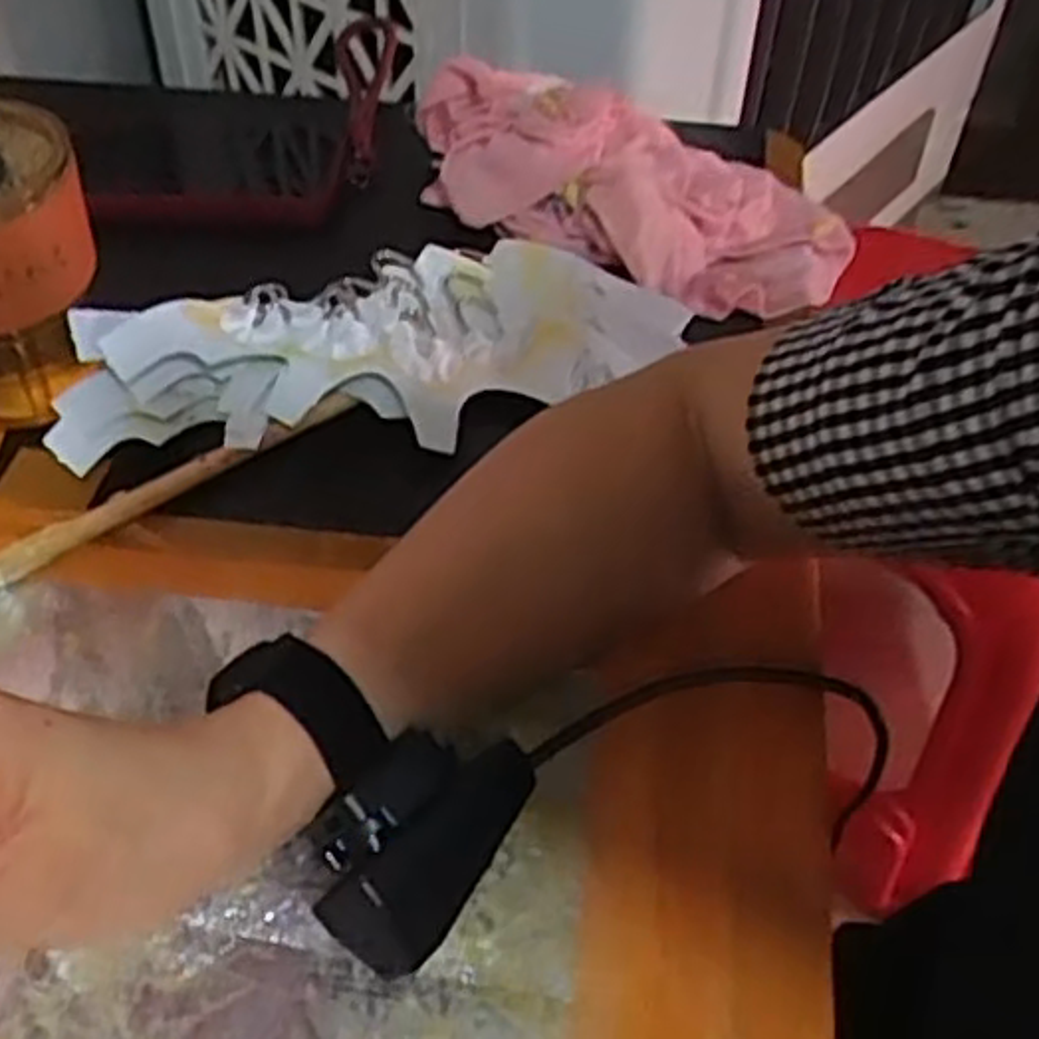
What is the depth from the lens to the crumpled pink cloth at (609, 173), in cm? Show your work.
Edge pixels: (418, 107), (843, 272)
Real size parallel to the image plane ≈ 21.5 cm
Apparent size = √((843 - 418)² + (272 - 107)²) = 456 px
Focal length ≈ 1180 px
Depth = focal length · real size / apparent size = 1180 · 21.5 / 456 = 55.6 cm
